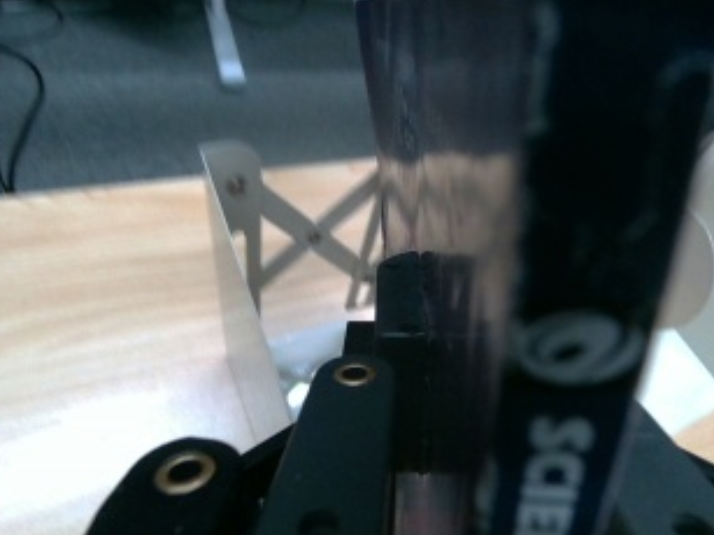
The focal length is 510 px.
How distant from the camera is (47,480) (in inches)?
10.69

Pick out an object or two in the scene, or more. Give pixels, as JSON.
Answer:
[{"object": "magazine", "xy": [522, 219]}]

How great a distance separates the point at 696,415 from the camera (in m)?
0.354

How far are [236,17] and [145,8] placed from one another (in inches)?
10.74

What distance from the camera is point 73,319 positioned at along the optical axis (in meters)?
0.324

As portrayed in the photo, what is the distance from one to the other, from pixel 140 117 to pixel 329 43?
68.6 cm

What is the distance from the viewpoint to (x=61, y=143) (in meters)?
1.250

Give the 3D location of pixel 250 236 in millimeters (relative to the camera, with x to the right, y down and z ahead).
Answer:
(-51, -15, 244)

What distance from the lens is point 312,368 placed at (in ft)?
1.080

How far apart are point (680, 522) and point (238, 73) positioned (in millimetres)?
1576

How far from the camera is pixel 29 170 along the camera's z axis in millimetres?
1188

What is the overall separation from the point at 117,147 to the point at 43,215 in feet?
3.317

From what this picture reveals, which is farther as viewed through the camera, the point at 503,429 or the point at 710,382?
the point at 710,382

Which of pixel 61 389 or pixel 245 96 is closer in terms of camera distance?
pixel 61 389

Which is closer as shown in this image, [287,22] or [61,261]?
[61,261]

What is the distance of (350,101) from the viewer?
5.026ft

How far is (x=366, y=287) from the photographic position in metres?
0.318

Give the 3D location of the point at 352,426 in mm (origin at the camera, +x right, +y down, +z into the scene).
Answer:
(-1, 20, 64)
